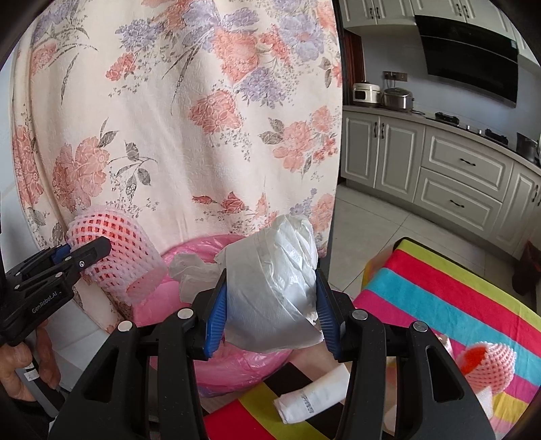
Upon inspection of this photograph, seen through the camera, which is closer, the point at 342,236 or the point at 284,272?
the point at 284,272

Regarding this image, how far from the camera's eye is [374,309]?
27.9 centimetres

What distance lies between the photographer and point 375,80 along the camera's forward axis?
61.45 inches

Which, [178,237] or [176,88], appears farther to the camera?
[178,237]

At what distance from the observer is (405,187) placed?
1412 millimetres

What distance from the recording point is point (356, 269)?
112.2 centimetres

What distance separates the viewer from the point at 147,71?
202mm

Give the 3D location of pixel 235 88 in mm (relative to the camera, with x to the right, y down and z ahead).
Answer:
(-58, -222, 287)

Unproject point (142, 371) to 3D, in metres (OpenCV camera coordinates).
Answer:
(-0.048, 0.056, 0.052)

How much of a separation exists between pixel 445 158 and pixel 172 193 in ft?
5.291

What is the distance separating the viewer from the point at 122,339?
2.12 inches

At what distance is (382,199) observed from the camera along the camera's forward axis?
167.8 centimetres

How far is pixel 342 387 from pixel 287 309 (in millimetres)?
182

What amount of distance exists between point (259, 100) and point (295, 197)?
0.233m

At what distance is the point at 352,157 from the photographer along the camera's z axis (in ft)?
5.640

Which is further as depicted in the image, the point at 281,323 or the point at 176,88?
the point at 176,88

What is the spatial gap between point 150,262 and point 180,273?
4.3cm
